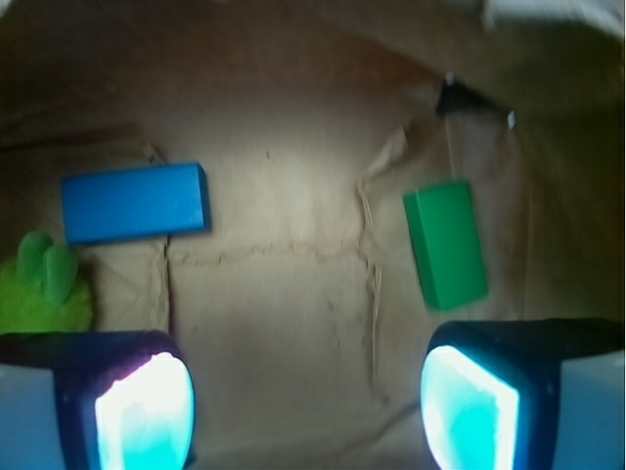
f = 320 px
Could you tell me how far apart the blue block at x=135, y=203 and the fuzzy lime-green plush toy at x=40, y=288 really are (millimetres)?
53 mm
Quick one: depth of the fuzzy lime-green plush toy at x=40, y=288 (millimetres)?
129 mm
Between the green block at x=445, y=246 and the blue block at x=135, y=203, which is nearer the lens?
the blue block
What distance separates the spot at x=20, y=151 from the green block at x=445, y=246 (millimetres)?
223 mm
what is distance between the spot at x=390, y=314 and the spot at x=480, y=188
Measure in millimetres.
93 mm
